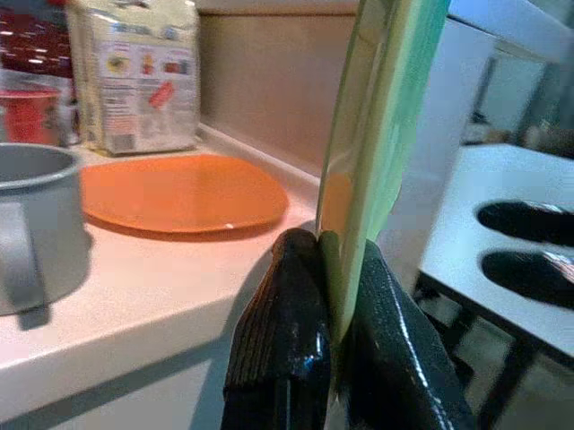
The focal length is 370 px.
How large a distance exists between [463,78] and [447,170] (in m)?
0.09

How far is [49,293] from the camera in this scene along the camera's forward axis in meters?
0.20

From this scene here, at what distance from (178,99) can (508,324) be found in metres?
0.49

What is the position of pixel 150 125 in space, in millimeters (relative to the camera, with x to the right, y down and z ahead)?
(-190, -123, 493)

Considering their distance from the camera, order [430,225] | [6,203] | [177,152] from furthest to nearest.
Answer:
[177,152] → [430,225] → [6,203]

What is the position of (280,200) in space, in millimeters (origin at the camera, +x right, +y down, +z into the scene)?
(-10, -17, 383)

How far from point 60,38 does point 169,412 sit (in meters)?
0.47

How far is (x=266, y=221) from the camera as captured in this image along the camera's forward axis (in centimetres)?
33.1

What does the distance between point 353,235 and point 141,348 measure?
7.71 inches

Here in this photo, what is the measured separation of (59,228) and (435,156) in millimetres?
311

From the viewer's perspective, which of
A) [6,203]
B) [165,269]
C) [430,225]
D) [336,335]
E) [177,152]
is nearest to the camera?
[336,335]

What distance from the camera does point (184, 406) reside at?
287mm

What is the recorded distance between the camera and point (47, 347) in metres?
0.18

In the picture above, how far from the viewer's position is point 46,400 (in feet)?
0.63

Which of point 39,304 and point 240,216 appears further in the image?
point 240,216

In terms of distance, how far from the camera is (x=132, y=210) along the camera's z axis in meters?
0.32

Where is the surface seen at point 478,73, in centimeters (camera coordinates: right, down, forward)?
(17.5, -13.3, 33.5)

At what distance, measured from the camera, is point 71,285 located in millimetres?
215

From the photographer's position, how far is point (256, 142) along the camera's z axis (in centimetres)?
48.4

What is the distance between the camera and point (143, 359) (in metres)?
0.22

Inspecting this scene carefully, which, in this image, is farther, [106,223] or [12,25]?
[12,25]

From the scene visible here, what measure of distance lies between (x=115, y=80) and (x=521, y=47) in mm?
458

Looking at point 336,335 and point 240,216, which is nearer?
point 336,335
